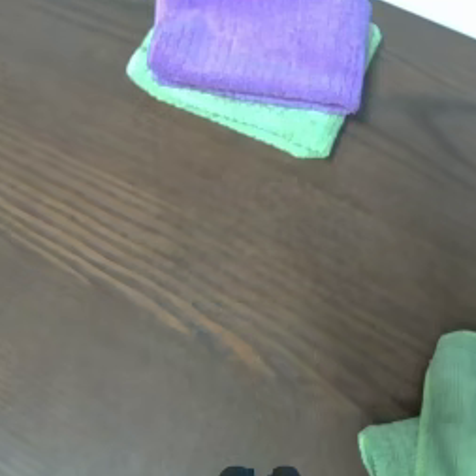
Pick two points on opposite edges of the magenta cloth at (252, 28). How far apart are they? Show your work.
Real size ≈ 15.0 cm
Edge pixels: (156, 16), (363, 42)
Size in the image = √((363 − 156)² + (42 − 16)²) = 209 px
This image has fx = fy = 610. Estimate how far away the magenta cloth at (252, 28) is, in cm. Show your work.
Depth = focal length × real size / size in the image = 610 × 15.0 / 209 = 43.8 cm
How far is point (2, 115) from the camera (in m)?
0.460
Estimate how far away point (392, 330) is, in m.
0.408
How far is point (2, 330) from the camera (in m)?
0.390
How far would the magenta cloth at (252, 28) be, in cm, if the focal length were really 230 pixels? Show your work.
Depth = focal length × real size / size in the image = 230 × 15.0 / 209 = 16.5 cm
